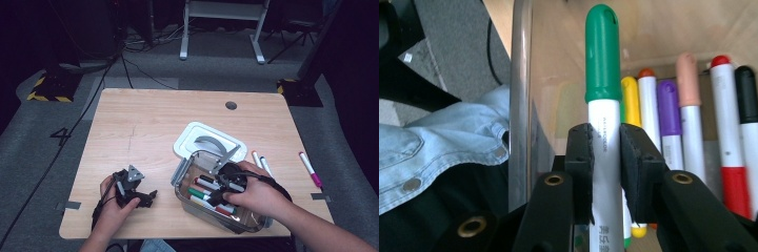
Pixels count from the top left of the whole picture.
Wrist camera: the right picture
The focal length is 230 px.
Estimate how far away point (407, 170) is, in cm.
24.7
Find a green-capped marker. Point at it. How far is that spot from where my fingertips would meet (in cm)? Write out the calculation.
Where the fingertips would meet: at (603, 138), depth ≈ 11.2 cm
Green-capped marker: at (603, 68), depth ≈ 10.0 cm
Ahead = object depth - fingertip depth = 10.0 - 11.2 = -1.2 cm
Right of the fingertips ≈ -0.1 cm
Down from the fingertips ≈ -3.2 cm
Distance = √(ahead² + right² + down²) = √((-1.2)² + (-0.1)² + (-3.2)²) = 3.4 cm
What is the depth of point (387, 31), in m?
0.269
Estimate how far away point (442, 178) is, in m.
0.247
